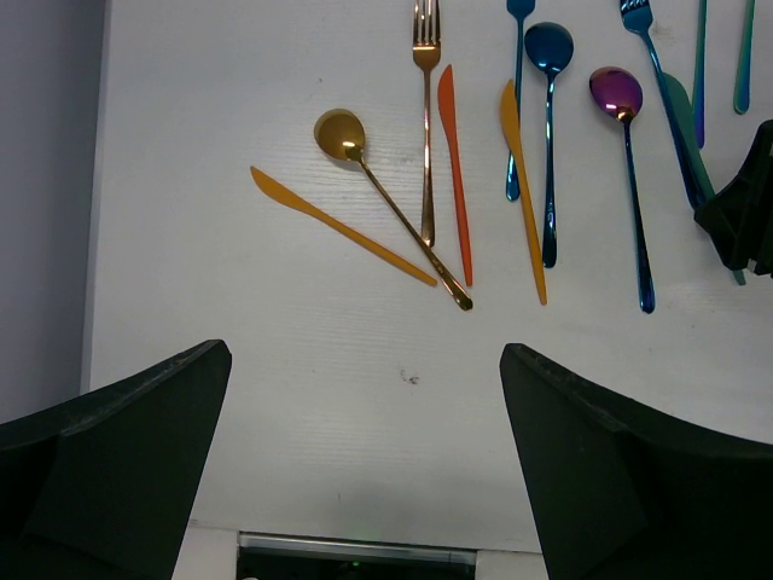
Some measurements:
Query: how far to the gold fork at (428, 61) from the fingertips
In centimeters, please. A rough figure will do.
Result: 33 cm.
Query: In which lateral direction, left or right, does the orange knife at (447, 105) sit relative to the gripper?
Result: Right.
Query: In which direction and by how much should the end effector translate sideways to align with the gold spoon at (339, 133)? In centimeters, please. A rough figure will do.
Result: Left: 3 cm.
